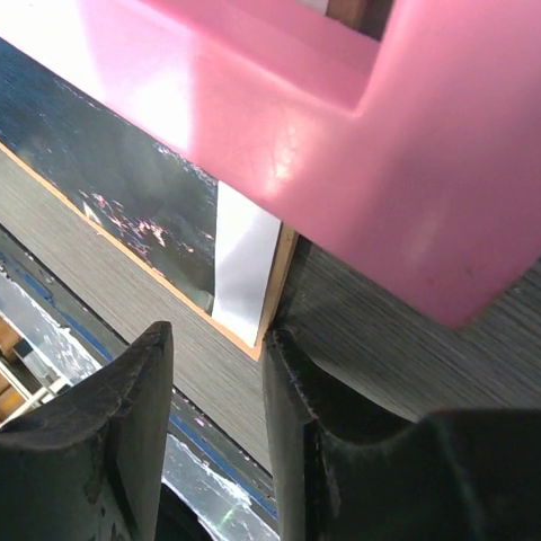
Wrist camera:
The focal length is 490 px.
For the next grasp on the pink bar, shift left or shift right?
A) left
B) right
B

